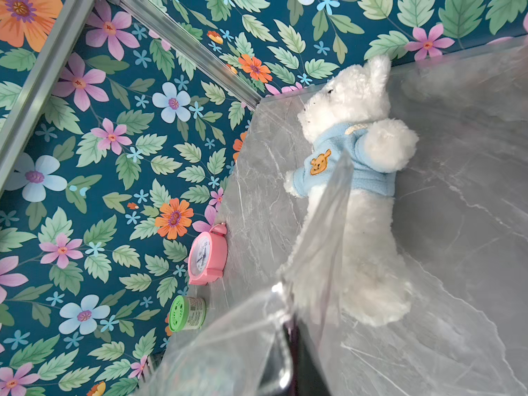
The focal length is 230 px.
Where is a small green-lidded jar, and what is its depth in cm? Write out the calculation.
Location: (186, 311)
Endpoints: (169, 312), (205, 317)
Span in the image = √((205 − 169)² + (317 − 312)²) = 36 px
Physical span ≈ 8.3 cm
Distance = focal length × physical span / span in the image = 230 × 8.3 / 36 = 53.0 cm
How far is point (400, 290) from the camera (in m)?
0.191
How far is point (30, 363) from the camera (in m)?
0.500
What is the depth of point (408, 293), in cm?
19.5
